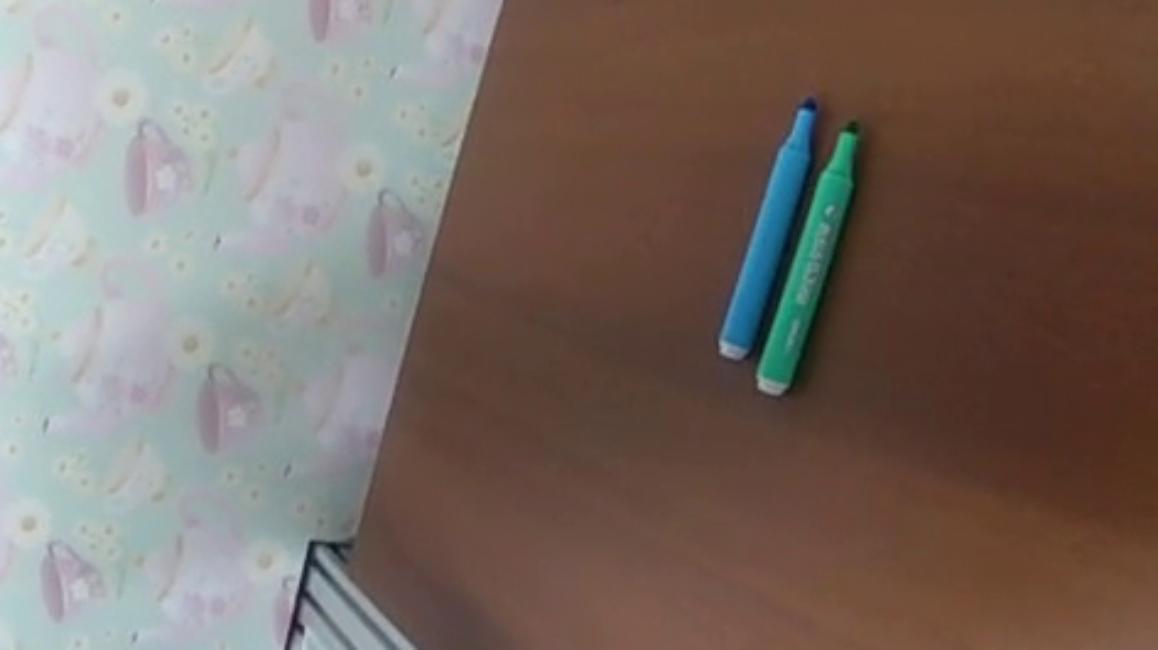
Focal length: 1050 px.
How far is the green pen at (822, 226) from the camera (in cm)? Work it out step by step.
Real size ≈ 12.2 cm
Opposite edges: (769, 394), (855, 123)
Size in the image = √((855 − 769)² + (394 − 123)²) = 284 px
Distance from the camera = focal length × real size / size in the image = 1050 × 12.2 / 284 = 45.1 cm
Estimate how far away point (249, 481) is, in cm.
77.2
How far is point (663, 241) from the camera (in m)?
0.536
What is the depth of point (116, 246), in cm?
69.2
